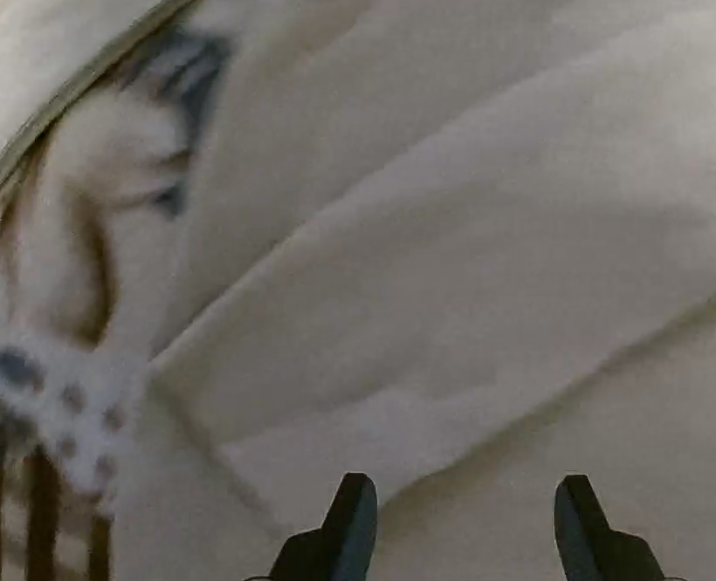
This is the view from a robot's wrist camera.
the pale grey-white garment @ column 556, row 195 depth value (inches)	6.5
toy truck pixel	toy truck not found
